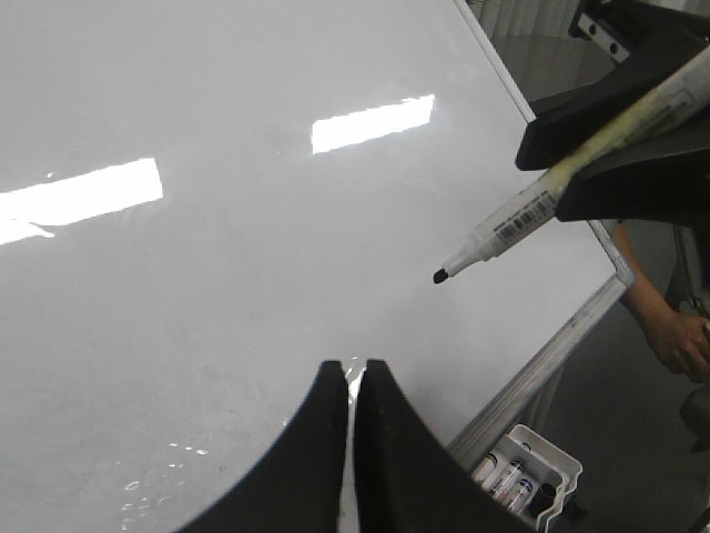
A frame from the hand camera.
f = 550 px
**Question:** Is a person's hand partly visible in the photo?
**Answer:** Yes, on the right.

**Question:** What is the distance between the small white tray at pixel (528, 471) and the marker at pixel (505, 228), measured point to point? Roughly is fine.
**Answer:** Around 395 mm.

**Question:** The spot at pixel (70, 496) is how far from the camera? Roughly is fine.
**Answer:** It's about 206 mm away.

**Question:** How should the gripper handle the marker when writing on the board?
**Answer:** Hold it firmly around the barrel and touch the tip to the board with light pressure.

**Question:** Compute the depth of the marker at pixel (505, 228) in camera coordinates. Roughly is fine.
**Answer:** Maybe 206 mm.

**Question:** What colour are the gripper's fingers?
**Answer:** The gripper's fingers are black.

